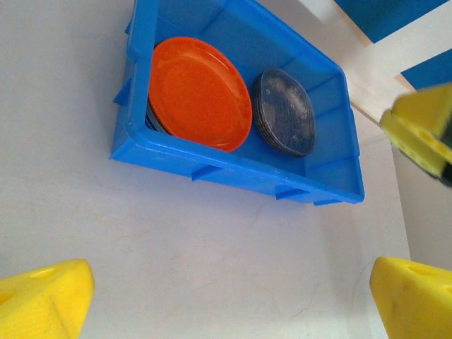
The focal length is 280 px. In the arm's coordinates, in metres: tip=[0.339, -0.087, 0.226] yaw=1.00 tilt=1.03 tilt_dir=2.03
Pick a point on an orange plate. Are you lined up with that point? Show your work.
Orange plate: pixel (198, 97)
Spot straight below the gripper: (80, 277)
Offset right in the image: about 0.092 m
Offset up in the image: about 0.208 m
Image right, in the arm's axes = (cos(yaw), sin(yaw)) = (cos(1.00), sin(1.00)) = (0.540, 0.841)
Image up, in the arm's axes = (-sin(yaw), cos(yaw)) = (-0.841, 0.540)
Move = offset right * image right + offset up * image up = 0.092 * (0.540, 0.841) + 0.208 * (-0.841, 0.540) = (-0.125, 0.190) m
Target = tip + move = (0.339, -0.087) + (-0.125, 0.190) = (0.214, 0.103) m
Distance to move = sqrt((-0.125)^2 + 0.190^2) = 0.227 m
Lined up (within 0.02 m)? 0.227 >= 0.02, so no
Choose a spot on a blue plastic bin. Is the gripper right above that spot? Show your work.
Blue plastic bin: pixel (251, 37)
Spot straight below the gripper: (80, 277)
Offset right in the image: about 0.158 m
Offset up in the image: about 0.325 m
Image right, in the arm's axes = (cos(yaw), sin(yaw)) = (cos(1.00), sin(1.00)) = (0.540, 0.841)
Image up, in the arm's axes = (-sin(yaw), cos(yaw)) = (-0.841, 0.540)
Move = offset right * image right + offset up * image up = 0.158 * (0.540, 0.841) + 0.325 * (-0.841, 0.540) = (-0.188, 0.308) m
Target = tip + move = (0.339, -0.087) + (-0.188, 0.308) = (0.151, 0.221) m
Distance to move = sqrt((-0.188)^2 + 0.308^2) = 0.361 m
Lined up (within 0.02 m)? 0.361 >= 0.02, so no
